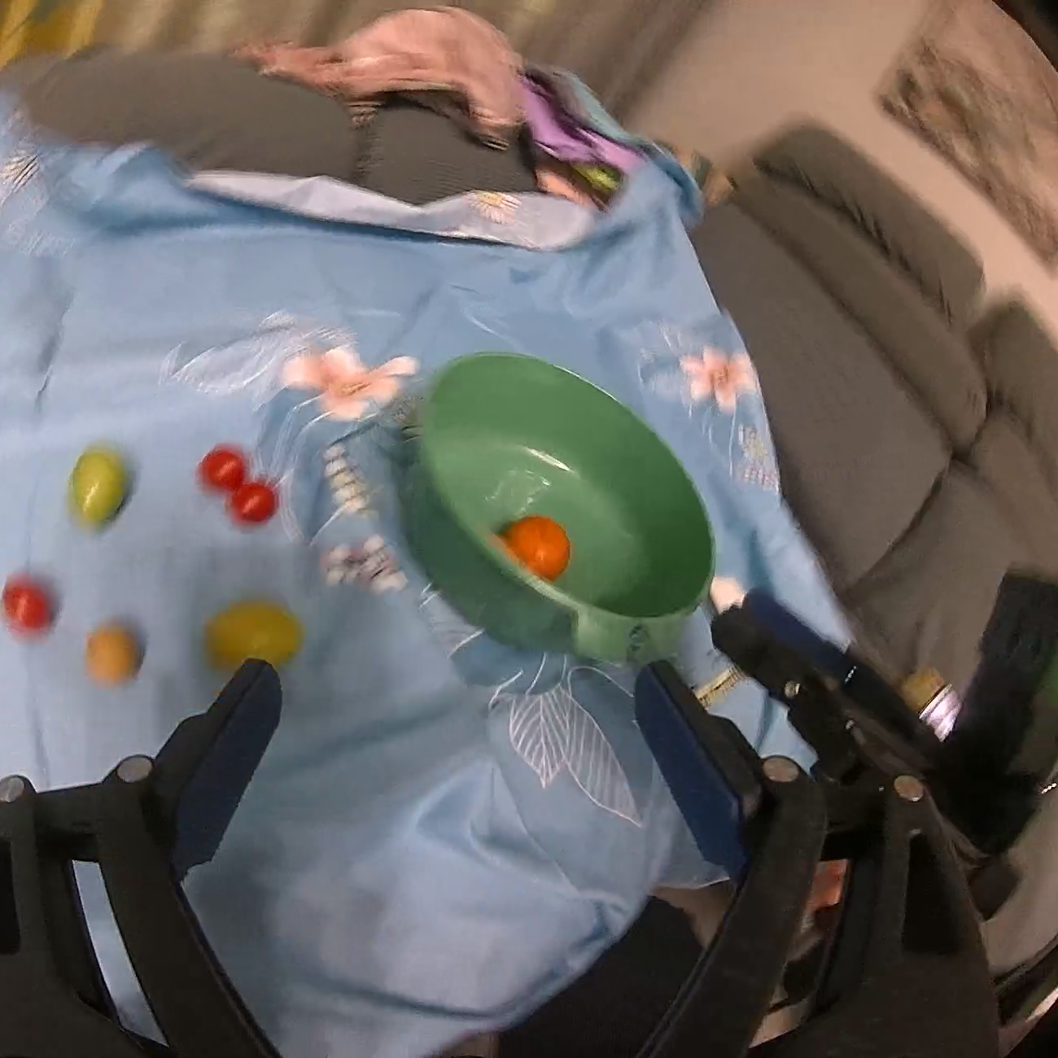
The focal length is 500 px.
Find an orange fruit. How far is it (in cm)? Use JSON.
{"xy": [536, 541], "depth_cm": 29.6}
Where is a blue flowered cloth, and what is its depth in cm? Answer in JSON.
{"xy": [455, 820], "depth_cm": 19.7}
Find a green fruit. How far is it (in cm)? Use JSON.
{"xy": [98, 483], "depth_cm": 20.4}
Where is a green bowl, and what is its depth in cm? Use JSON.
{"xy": [518, 439], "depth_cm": 37.1}
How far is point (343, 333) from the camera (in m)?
0.37
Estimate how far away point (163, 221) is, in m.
0.38
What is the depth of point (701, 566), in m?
0.29
